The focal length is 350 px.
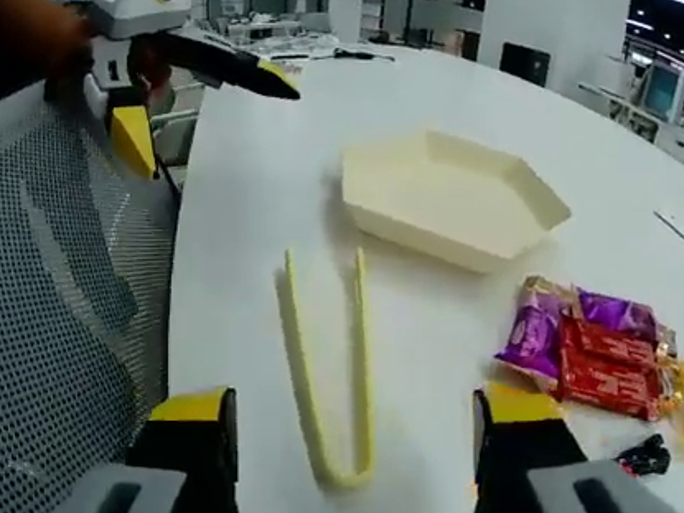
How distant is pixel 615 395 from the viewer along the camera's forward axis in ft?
0.45

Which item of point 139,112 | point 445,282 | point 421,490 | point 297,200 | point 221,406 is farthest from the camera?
point 297,200

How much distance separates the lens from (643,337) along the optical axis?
0.17 m

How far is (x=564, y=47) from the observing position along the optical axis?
1.98m

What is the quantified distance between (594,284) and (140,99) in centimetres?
35.1

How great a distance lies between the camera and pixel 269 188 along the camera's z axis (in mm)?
314

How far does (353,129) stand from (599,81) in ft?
8.67

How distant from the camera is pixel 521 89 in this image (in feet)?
3.01

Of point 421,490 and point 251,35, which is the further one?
point 251,35

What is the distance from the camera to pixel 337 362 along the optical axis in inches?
6.99

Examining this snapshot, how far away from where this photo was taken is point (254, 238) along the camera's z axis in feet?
0.84

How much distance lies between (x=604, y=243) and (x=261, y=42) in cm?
150.3

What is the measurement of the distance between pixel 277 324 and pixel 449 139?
0.28m

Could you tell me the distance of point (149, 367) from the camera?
170mm

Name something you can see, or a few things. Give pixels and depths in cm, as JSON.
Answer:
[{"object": "white tabletop", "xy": [328, 170], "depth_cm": 34.7}, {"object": "empty cream hexagonal container", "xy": [452, 195], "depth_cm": 31.0}]

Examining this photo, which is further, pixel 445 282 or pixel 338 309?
pixel 445 282

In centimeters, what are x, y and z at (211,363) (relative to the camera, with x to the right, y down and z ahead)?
(-7.0, 5.8, 17.1)

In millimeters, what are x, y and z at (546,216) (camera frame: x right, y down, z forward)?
(184, -34, 274)
